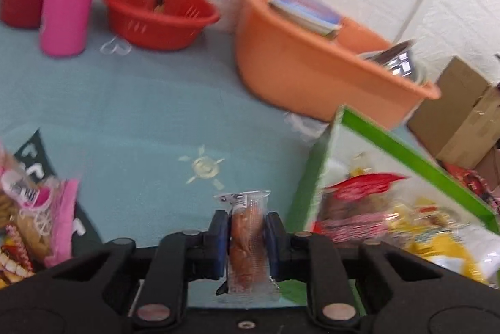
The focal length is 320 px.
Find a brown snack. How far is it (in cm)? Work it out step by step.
Position in the image: (247, 241)
Endpoints: (242, 193), (251, 293)
Apparent span = √((251 − 242)² + (293 − 193)²) = 100 px
Actual span ≈ 4.5 cm
Distance = focal length × actual span ÷ apparent span = 320 × 4.5 ÷ 100 = 14.4 cm
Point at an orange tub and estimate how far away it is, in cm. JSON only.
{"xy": [306, 58], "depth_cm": 34.4}
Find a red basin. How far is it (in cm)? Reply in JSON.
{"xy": [158, 17], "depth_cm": 34.6}
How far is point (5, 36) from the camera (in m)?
0.306
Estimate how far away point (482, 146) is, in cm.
70.3
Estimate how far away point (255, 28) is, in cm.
36.8
